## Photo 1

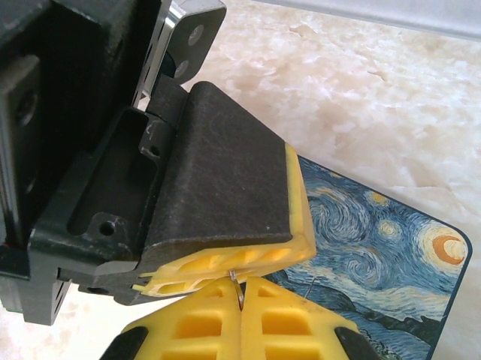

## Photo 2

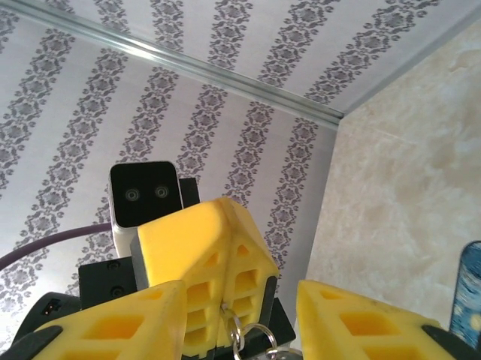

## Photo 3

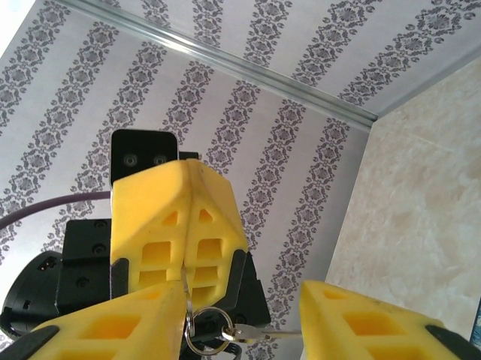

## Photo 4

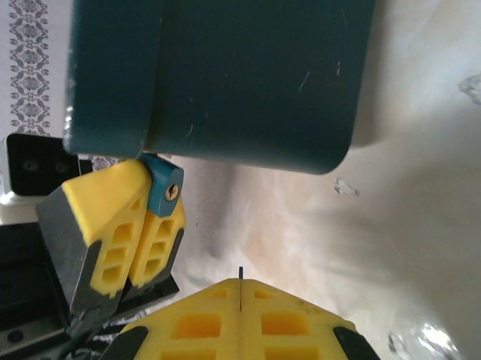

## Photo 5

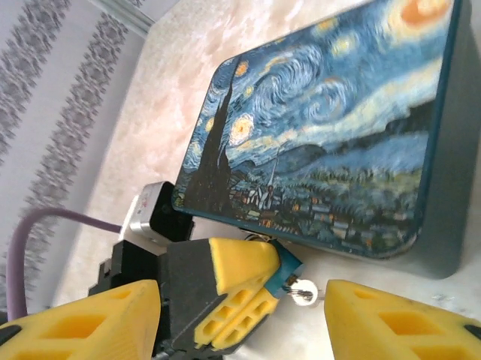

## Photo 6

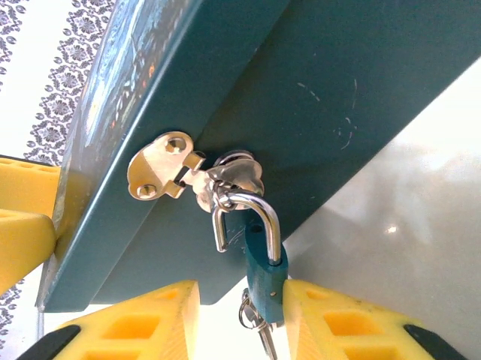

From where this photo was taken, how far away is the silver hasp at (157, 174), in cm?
7.6
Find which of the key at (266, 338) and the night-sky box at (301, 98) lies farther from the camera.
key
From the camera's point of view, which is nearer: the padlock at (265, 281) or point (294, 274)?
padlock at (265, 281)
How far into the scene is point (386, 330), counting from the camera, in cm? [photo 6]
6.2
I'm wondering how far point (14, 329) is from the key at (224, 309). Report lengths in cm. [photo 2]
74.3
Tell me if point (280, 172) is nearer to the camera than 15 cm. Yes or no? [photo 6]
Yes.
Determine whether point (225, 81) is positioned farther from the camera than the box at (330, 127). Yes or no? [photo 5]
Yes.
